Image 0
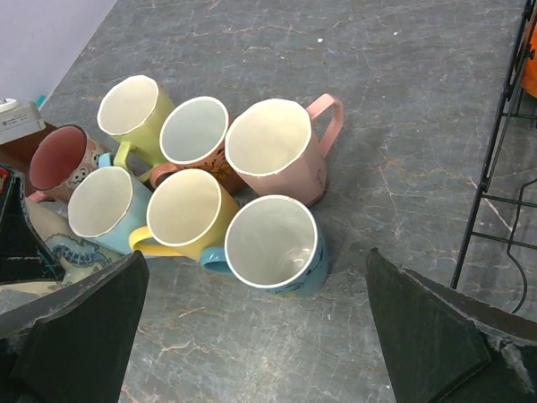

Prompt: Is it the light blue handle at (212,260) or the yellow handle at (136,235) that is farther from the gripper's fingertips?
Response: yellow handle

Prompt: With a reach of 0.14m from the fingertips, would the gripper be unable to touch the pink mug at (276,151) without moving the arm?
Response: yes

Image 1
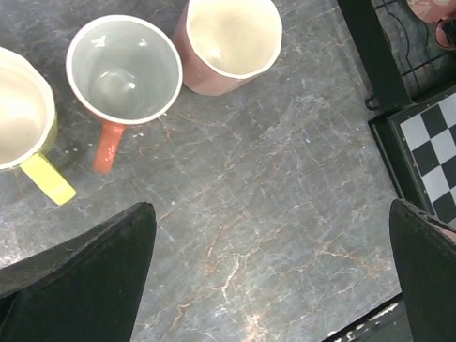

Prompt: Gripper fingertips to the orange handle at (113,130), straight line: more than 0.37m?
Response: no

